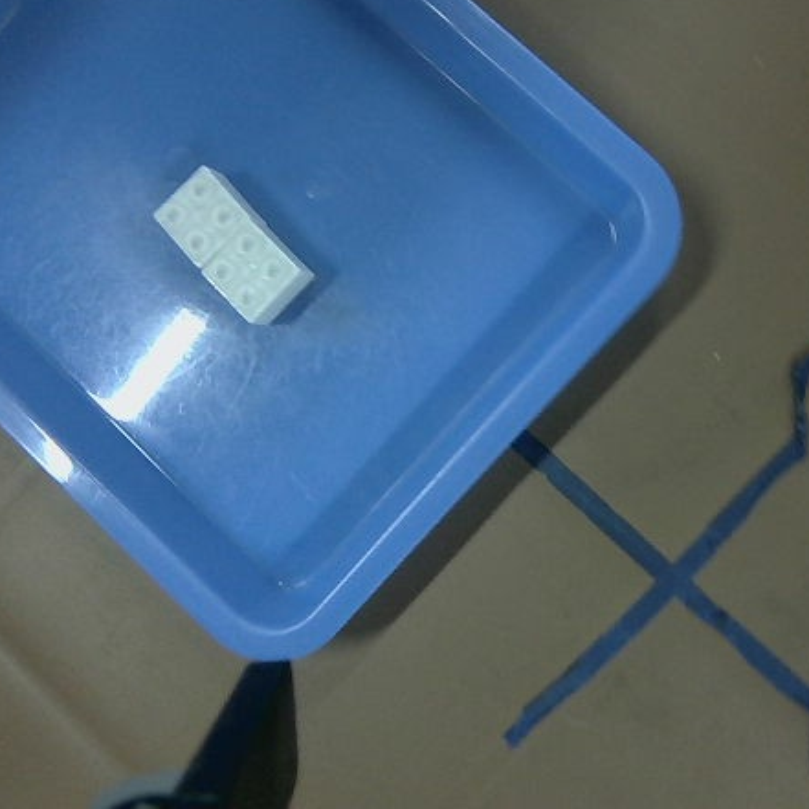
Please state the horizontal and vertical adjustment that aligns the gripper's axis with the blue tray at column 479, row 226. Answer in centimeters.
left 1.5 cm / up 9.5 cm
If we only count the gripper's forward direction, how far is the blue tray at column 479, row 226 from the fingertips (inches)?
roughly 8.7 in
